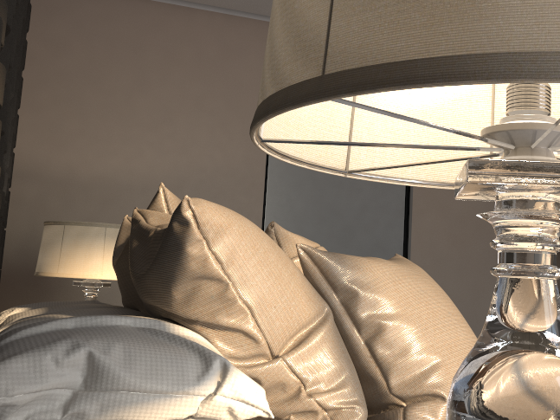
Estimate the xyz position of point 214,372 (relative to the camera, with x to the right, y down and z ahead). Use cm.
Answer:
(-10, 26, 123)

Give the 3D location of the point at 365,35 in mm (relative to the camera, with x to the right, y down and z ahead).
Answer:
(53, -108, 464)

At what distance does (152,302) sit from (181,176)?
2994 mm

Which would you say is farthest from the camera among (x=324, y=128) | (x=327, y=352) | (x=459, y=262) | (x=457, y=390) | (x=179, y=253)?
(x=459, y=262)

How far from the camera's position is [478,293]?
4.99 m

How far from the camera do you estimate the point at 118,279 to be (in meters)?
2.19

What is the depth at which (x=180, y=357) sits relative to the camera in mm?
1244

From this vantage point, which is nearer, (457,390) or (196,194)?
(457,390)

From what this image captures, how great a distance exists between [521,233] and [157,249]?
111 cm

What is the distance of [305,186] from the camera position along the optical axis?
4.74m

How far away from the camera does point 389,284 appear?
1.61m

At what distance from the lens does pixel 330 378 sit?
1464mm

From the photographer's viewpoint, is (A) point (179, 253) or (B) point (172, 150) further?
(B) point (172, 150)

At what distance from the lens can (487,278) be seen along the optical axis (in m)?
5.02

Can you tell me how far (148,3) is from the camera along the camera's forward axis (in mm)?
4486

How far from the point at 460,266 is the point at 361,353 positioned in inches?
140

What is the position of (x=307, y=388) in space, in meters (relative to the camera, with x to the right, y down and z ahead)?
(0.05, 0.33, 1.45)

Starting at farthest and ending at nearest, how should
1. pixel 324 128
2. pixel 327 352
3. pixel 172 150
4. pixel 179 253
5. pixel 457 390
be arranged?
pixel 172 150 > pixel 327 352 > pixel 179 253 > pixel 324 128 > pixel 457 390

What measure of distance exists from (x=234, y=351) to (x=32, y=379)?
40 cm

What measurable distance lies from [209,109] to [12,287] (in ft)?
4.76

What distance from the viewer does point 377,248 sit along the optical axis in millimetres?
4855

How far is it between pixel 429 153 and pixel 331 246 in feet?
12.9

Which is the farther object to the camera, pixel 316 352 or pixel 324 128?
pixel 316 352
